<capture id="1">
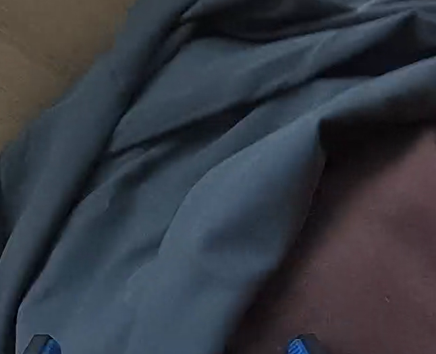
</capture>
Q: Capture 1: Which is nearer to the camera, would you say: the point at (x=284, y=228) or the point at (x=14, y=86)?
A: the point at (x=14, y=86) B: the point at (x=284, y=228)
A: B
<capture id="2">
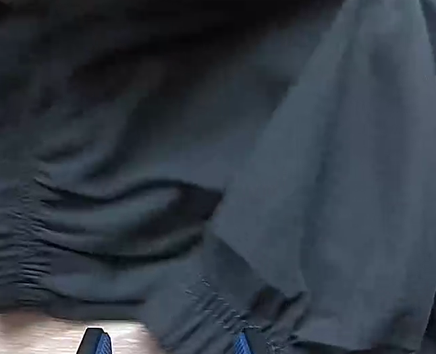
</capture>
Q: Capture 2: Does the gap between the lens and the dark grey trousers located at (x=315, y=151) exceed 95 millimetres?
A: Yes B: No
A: A
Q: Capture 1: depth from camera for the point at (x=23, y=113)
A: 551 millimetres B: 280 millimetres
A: B
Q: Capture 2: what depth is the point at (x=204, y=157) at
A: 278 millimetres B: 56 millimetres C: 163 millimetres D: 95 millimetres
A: C
